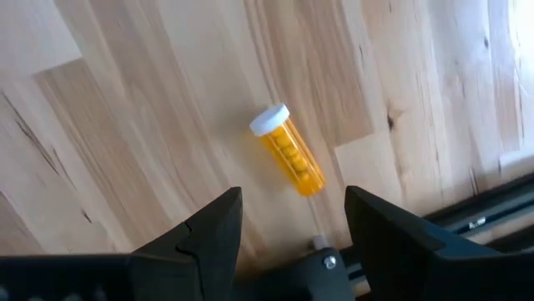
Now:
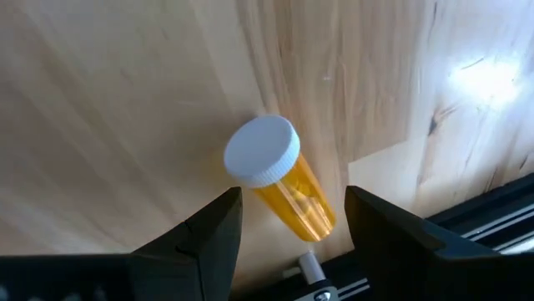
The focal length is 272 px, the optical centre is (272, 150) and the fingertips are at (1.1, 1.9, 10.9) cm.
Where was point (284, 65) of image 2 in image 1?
[278, 66]
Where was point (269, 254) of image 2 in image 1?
[286, 229]
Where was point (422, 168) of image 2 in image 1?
[397, 159]
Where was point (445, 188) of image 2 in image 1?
[428, 184]
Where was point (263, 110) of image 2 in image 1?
[271, 102]
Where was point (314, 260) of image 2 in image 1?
[323, 238]
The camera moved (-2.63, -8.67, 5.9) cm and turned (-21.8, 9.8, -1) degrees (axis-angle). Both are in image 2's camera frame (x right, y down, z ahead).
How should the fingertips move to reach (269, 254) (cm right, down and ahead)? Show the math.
Same point in image 1: (286, 229)
Lens distortion: small
With the camera's turn undone = (286, 229) rotated by (21.8, -9.8, 1) degrees = (239, 123)
Shift in y = 123 - 254 = -131 px
Pixels from centre = 123 - 150 = -27 px
Depth = (focal length * move down - pixels from centre * move ahead) / shift = (272 * (-8.67) - (-27) * 5.9) / (-131) = (-2358.24 - (-159.3)) / (-131) = -2198.94 / (-131) = 16.8 cm
Right of the camera = (x - centre x) * depth / focal length = (269 - 272) * 16.8 / 272 = -0.2 cm
Down from the camera = (y - centre y) * depth / focal length = (254 - 150) * 16.8 / 272 = 6.4 cm
From the fingertips = (right, down, depth) - fingertips = (-0.2, 6.4, 16.8) - (1.1, 1.9, 10.9) = (-1.3, 4.5, 5.9) cm
Would closing now pinch that exact spot? no
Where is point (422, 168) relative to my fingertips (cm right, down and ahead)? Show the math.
Same point in image 1: (397, 159)
Lens distortion: small
With the camera's turn undone = (397, 159) rotated by (21.8, -9.8, 1) degrees = (350, 56)
Shift in y = 56 - 168 = -112 px
Pixels from centre = 56 - 150 = -94 px
Depth = (focal length * move down - pixels from centre * move ahead) / shift = (272 * (-8.67) - (-94) * 5.9) / (-112) = (-2358.24 - (-554.6)) / (-112) = -1803.64 / (-112) = 16.1 cm
Right of the camera = (x - centre x) * depth / focal length = (422 - 272) * 16.1 / 272 = 8.9 cm
Down from the camera = (y - centre y) * depth / focal length = (168 - 150) * 16.1 / 272 = 1.1 cm
From the fingertips = (right, down, depth) - fingertips = (8.9, 1.1, 16.1) - (1.1, 1.9, 10.9) = (7.8, -0.8, 5.2) cm
Would closing now pinch that exact spot? no
